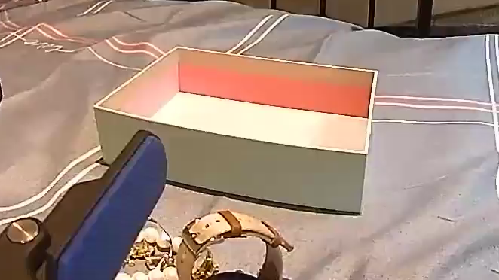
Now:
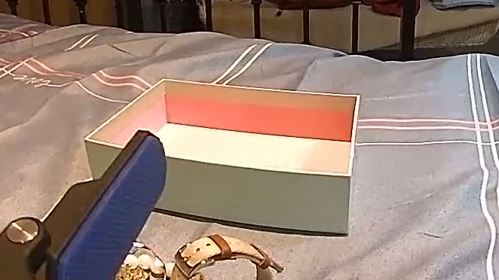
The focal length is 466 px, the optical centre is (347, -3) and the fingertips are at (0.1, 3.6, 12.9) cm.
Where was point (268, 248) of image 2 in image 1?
[279, 225]
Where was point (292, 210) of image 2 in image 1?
[305, 186]
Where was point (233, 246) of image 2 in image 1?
[243, 223]
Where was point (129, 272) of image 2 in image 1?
[134, 245]
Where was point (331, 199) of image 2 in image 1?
[345, 176]
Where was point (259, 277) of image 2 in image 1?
[268, 255]
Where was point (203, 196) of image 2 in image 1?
[214, 168]
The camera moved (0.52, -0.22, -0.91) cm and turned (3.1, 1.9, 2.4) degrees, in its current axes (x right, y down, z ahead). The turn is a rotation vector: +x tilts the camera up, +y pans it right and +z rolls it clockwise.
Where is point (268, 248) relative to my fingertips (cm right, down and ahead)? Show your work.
In image 1: (279, 225)
Lens distortion: too large to triangulate
Depth ≈ 26.6 cm
Right of the camera ≈ -5.1 cm
Down from the camera ≈ 16.2 cm
From the fingertips = (right, down, depth) − fingertips = (-5.1, 16.2, 26.6) − (0.1, 3.6, 12.9) = (-5.2, 12.6, 13.7) cm
Would the fingertips close on that exact spot? no
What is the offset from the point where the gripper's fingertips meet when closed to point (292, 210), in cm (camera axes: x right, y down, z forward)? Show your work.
In image 1: (305, 186)
Lens distortion: too large to triangulate
Depth ≈ 28.5 cm
Right of the camera ≈ -3.6 cm
Down from the camera ≈ 14.2 cm
From the fingertips = (right, down, depth) − fingertips = (-3.6, 14.2, 28.5) − (0.1, 3.6, 12.9) = (-3.7, 10.6, 15.6) cm
Would the fingertips close on that exact spot? no
